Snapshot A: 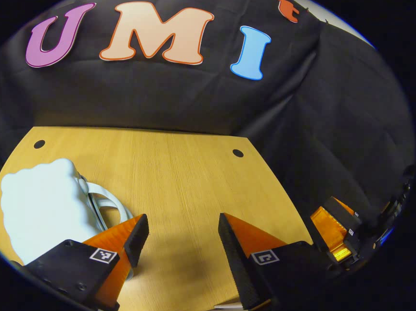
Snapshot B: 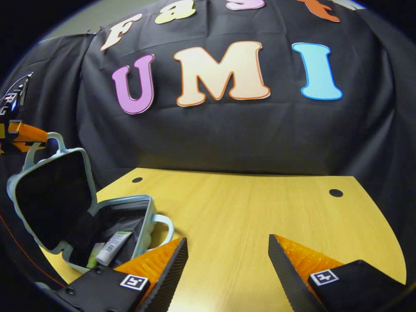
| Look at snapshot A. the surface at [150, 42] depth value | 0.327 metres. |
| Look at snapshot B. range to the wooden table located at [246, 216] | 0.427 metres. |
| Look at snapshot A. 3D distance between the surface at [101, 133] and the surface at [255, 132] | 0.768 metres. |
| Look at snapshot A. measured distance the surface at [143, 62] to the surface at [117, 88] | 0.137 metres. |
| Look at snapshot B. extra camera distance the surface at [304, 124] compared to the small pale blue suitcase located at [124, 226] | 0.128 metres. |
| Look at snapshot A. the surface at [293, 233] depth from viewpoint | 0.434 metres. |
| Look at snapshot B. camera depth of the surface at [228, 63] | 0.550 metres. |
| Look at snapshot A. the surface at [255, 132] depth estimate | 0.834 metres. |
